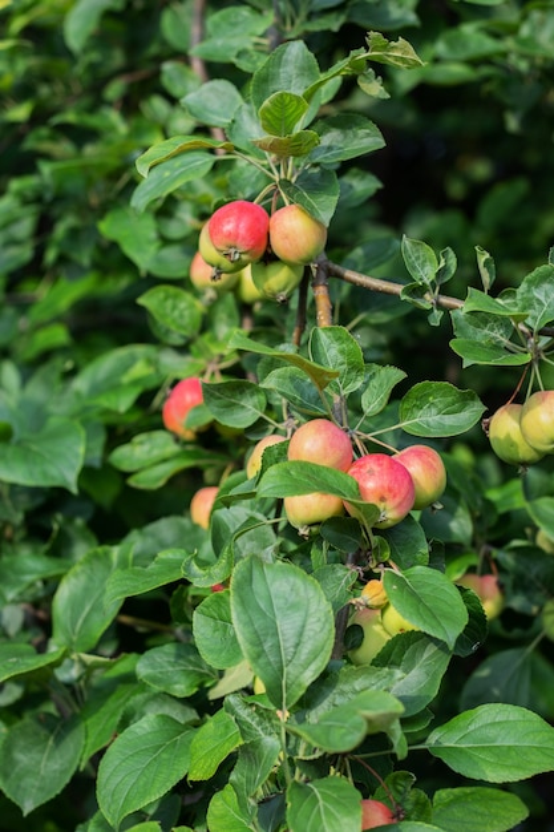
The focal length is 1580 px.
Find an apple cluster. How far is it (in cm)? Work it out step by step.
Location: (257, 250)
Edge pixels: (191, 262), (326, 237)
Size in the image = √((326 − 191)² + (262 − 237)²) = 137 px
Actual size ≈ 8.5 cm
Distance = focal length × actual size / size in the image = 1580 × 8.5 / 137 = 98.0 cm
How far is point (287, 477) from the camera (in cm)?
83.9
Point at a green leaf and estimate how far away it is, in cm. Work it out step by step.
Location: (282, 626)
Edge pixels: (255, 556), (300, 695)
Size in the image = √((300 − 255)² + (695 − 556)²) = 146 px
Actual size ≈ 7.9 cm
Distance = focal length × actual size / size in the image = 1580 × 7.9 / 146 = 85.5 cm
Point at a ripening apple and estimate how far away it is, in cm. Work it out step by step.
Location: (383, 487)
Edge pixels: (366, 455), (401, 519)
Size in the image = √((401 − 366)² + (519 − 455)²) = 73 px
Actual size ≈ 4.0 cm
Distance = focal length × actual size / size in the image = 1580 × 4.0 / 73 = 86.6 cm
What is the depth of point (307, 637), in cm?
84.9
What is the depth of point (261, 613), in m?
0.85
